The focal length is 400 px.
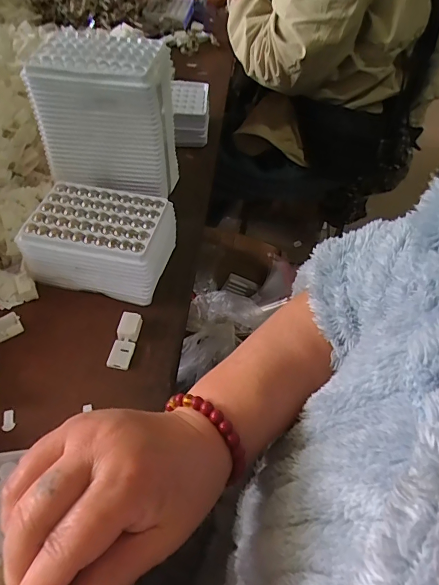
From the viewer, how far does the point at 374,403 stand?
0.687 feet

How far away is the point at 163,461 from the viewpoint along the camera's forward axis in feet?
0.616

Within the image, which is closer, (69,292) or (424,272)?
(424,272)

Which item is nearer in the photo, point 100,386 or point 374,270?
point 374,270

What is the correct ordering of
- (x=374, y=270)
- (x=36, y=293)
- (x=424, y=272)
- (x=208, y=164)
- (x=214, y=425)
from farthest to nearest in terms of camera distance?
(x=208, y=164) → (x=36, y=293) → (x=374, y=270) → (x=214, y=425) → (x=424, y=272)

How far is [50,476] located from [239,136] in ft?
2.806

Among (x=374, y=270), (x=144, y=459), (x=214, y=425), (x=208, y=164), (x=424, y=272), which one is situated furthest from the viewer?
(x=208, y=164)

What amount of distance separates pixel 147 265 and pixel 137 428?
7.68 inches

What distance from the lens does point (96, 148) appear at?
1.441 feet

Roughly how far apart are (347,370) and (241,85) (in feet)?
3.265

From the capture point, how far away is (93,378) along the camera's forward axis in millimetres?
355

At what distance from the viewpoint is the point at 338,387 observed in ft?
0.756

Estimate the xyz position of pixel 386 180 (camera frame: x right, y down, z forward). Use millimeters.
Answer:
(409, -275, 981)

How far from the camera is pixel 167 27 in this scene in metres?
0.878

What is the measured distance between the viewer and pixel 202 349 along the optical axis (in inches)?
30.73

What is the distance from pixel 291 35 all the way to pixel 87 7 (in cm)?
46.0

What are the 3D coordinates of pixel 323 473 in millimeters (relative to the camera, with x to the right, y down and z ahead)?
(53, 91, 202)

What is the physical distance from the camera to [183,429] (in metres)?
0.218

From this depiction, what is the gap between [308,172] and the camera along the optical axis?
0.942 m

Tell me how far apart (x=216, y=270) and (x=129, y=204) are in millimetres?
784

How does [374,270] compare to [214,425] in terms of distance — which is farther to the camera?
[374,270]

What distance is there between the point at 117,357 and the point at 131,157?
22.2 centimetres

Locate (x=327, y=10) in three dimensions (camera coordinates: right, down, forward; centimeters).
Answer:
(18.4, -47.7, 67.7)
